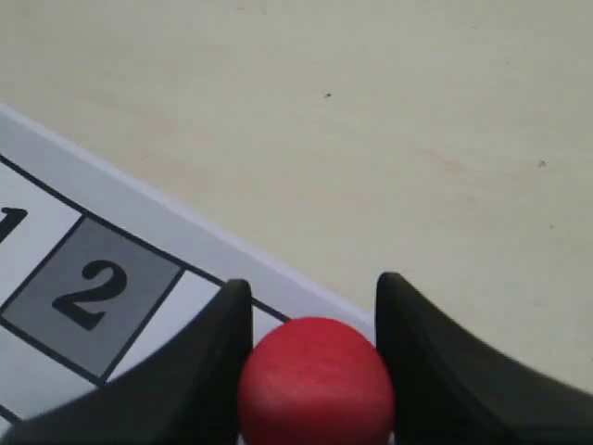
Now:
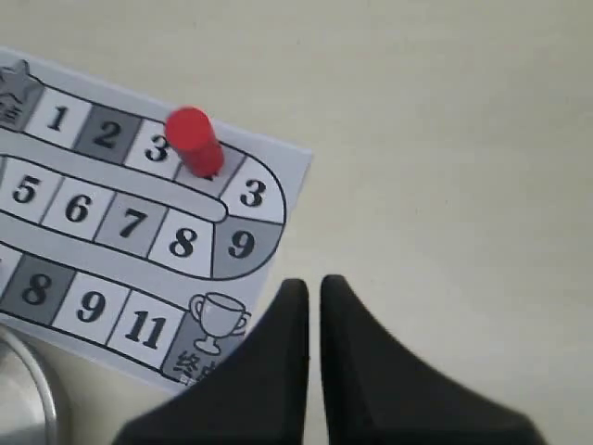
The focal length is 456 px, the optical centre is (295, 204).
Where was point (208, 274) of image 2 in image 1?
out of view
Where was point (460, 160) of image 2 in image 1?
out of view
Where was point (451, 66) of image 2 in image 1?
out of view
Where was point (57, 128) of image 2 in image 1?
out of view
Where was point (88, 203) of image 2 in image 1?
out of view
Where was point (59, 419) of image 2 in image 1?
out of view
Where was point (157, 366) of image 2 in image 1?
out of view
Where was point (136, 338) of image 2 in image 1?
out of view
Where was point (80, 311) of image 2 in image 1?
out of view
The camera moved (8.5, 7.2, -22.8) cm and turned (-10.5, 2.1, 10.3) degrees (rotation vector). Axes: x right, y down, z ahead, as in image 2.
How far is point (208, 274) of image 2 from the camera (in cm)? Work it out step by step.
Match in image 1: out of view, so can't triangulate
Depth ≈ 35.8 cm
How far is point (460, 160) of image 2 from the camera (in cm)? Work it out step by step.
Match in image 1: out of view, so can't triangulate
Depth ≈ 37.7 cm
